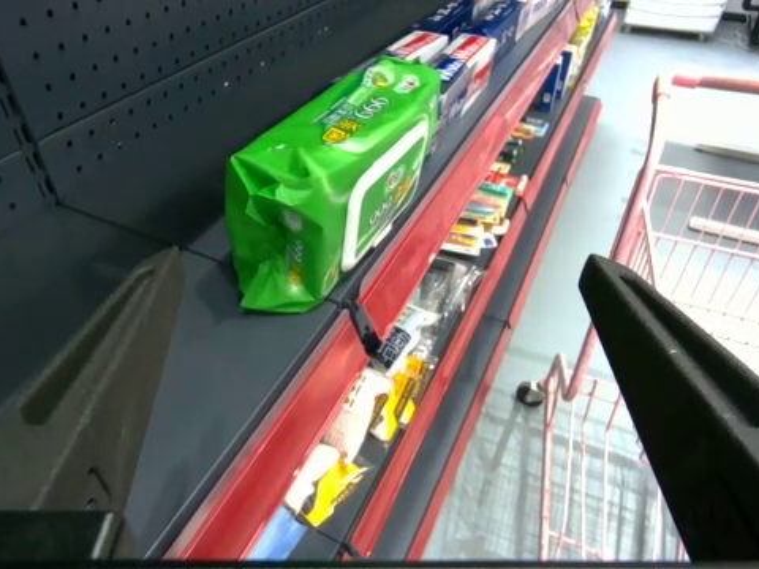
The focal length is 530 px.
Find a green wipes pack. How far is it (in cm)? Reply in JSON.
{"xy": [340, 174], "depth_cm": 29.9}
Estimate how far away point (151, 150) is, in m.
0.524
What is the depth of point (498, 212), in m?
1.110
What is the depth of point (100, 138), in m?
0.488
